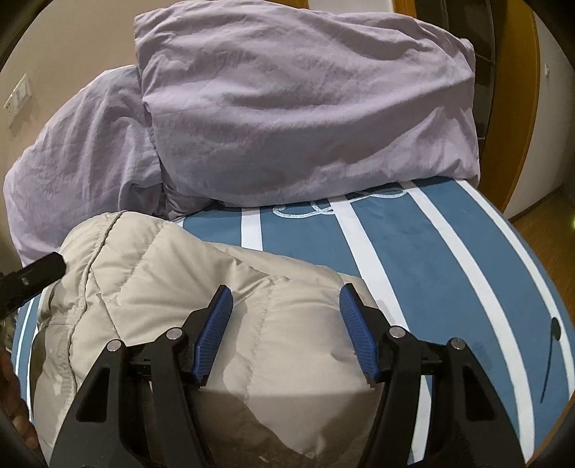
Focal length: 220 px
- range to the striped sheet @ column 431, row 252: 22.9 cm
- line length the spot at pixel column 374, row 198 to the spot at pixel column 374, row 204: 1.4 cm
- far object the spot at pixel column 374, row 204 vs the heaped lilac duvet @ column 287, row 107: the spot at pixel column 374, row 204
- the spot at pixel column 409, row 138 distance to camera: 27.6 cm
